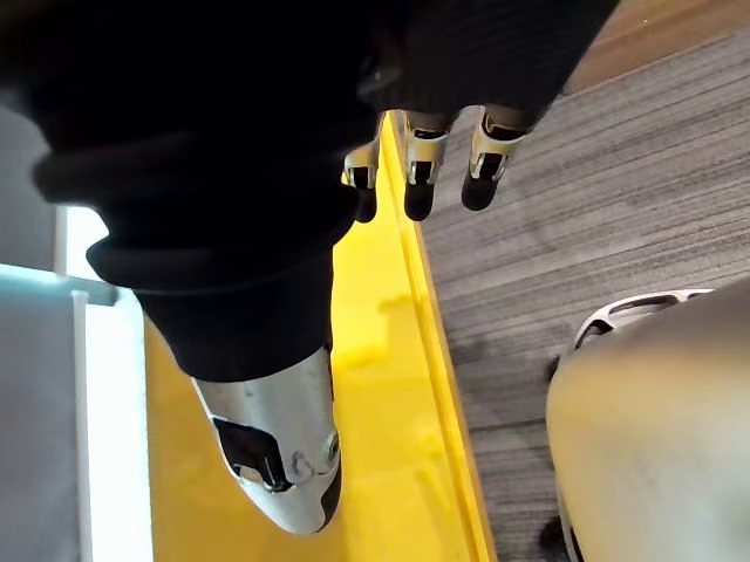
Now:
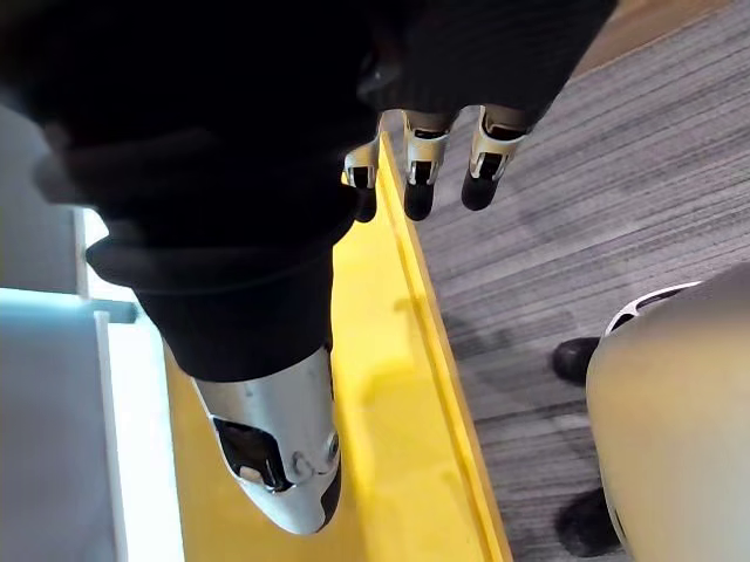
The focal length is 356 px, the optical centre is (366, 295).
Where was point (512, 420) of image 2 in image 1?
[503, 431]
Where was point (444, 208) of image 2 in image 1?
[445, 210]
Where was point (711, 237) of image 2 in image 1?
[715, 258]
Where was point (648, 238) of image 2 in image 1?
[653, 254]
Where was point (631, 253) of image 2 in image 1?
[634, 268]
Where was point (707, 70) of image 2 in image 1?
[721, 91]
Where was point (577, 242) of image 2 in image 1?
[580, 254]
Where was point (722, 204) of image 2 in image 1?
[728, 225]
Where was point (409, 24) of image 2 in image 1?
on the gripper
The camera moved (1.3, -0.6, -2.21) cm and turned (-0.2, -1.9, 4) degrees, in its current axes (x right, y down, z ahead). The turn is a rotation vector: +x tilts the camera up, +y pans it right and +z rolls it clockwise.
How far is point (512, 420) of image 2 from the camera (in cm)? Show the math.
Same point in image 1: (503, 431)
Lens distortion: small
Without the rotation = (503, 431) rotated by (0.2, 1.9, -4) degrees = (526, 421)
Shift in x = 526 − 512 = 14 px
Pixels from centre = 526 − 366 = 160 px
Depth = (focal length × move right − pixels from centre × move ahead) ÷ shift = (356 × 1.3 − 160 × (-2.21)) ÷ 14 = (462.8 − (-353.6)) ÷ 14 = 816.4 ÷ 14 = 58.3 cm
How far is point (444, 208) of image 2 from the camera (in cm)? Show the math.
Same point in image 1: (445, 210)
Lens distortion: small
Without the rotation = (445, 210) rotated by (0.2, 1.9, -4) degrees = (451, 202)
Shift in x = 451 − 444 = 7 px, too small to triangulate
Estimated depth ≈ 66.8 cm
